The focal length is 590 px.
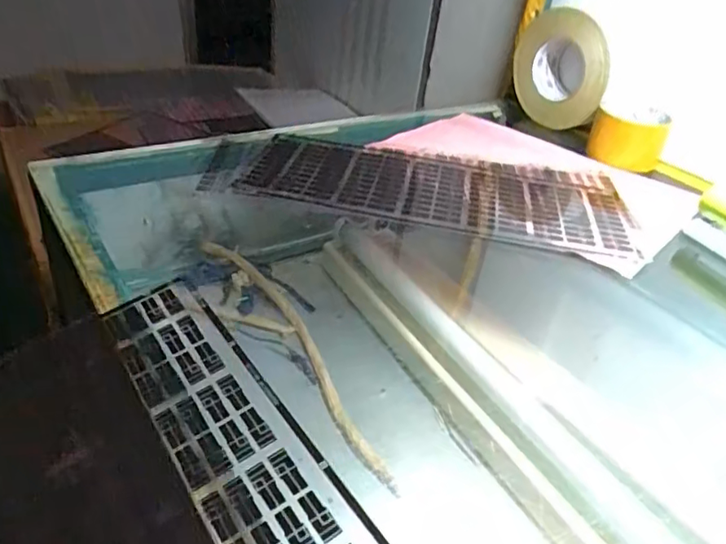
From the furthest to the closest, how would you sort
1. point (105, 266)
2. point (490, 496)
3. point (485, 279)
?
point (485, 279) → point (490, 496) → point (105, 266)

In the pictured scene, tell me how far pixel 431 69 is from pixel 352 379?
66.3 centimetres

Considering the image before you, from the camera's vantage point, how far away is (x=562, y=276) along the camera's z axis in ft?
3.012

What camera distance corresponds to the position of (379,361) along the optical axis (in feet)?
1.985

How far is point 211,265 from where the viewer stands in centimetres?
68.8

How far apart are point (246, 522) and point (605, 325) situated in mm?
841

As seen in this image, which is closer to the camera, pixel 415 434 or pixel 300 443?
pixel 300 443

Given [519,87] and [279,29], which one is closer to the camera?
[519,87]

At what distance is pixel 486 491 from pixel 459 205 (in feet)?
0.821

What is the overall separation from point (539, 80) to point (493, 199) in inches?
11.87

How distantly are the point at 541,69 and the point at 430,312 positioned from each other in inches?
15.57

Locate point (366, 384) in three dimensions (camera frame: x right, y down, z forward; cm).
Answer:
(0.3, 11.2, 58.1)

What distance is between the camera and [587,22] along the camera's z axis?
0.677 meters

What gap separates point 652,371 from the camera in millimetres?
983

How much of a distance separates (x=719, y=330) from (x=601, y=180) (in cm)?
25.3

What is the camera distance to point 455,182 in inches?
22.81

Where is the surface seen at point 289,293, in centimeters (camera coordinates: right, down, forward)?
(-8.5, 2.5, 68.0)

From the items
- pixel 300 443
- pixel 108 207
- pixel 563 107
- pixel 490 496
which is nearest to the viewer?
pixel 300 443

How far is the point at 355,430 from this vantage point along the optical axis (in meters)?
0.520

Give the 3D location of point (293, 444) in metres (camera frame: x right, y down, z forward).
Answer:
(-0.034, 0.084, 0.287)

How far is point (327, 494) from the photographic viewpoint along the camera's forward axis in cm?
26.5

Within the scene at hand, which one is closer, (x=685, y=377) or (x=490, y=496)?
(x=490, y=496)

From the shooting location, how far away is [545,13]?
73.6 cm
